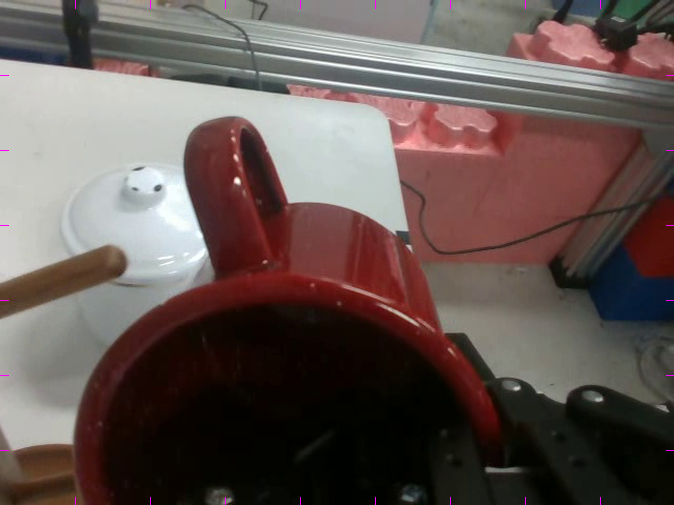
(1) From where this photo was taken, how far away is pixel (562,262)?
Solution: It's about 1.494m away.
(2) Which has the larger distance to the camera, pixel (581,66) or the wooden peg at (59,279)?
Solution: Probably pixel (581,66).
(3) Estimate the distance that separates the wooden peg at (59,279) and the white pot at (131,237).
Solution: Approximately 0.256m.
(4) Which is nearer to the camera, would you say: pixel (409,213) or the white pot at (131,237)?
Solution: Closer: the white pot at (131,237)
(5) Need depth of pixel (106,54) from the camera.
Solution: Pixel (106,54) sits about 0.905m away.
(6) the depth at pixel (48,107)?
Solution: Approximately 0.658m.
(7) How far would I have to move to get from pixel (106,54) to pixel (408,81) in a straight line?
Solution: approx 0.440m
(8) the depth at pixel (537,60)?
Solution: 1.142m or so.
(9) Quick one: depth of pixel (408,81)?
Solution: Somewhere near 0.984m.
